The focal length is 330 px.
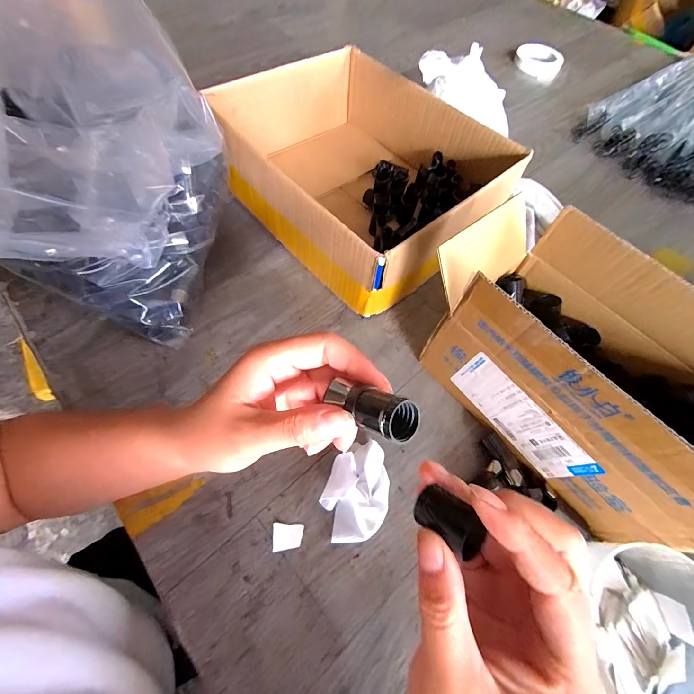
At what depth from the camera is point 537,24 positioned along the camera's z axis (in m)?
0.811

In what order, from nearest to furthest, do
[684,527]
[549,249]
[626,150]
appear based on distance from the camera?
1. [684,527]
2. [549,249]
3. [626,150]

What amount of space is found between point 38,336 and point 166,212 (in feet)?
0.680

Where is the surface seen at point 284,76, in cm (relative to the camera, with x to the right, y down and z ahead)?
(-8.9, -38.4, 46.2)

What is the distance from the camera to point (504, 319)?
0.245 m

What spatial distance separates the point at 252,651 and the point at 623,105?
3.281 feet

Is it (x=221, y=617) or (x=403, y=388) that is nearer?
(x=221, y=617)

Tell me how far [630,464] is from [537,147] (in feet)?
1.941

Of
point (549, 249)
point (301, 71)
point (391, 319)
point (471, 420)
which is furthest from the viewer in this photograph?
point (301, 71)

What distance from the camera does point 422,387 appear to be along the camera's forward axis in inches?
14.71

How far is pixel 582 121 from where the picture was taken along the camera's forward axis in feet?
2.063

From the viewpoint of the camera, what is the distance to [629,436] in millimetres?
216

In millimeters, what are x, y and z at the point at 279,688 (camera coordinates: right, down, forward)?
(-52, 264, 251)

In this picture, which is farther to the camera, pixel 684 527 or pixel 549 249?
pixel 549 249

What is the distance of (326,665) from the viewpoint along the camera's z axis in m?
0.260

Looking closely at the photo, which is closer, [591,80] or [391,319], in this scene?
[391,319]

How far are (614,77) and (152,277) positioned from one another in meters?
1.057

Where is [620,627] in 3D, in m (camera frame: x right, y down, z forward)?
(0.218, 0.223, 0.260)

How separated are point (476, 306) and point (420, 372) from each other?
0.138 metres

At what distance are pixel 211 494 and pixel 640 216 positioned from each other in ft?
2.381

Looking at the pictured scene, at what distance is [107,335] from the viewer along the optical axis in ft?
1.233

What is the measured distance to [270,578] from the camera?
0.925 ft

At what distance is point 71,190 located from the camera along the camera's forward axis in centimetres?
29.2
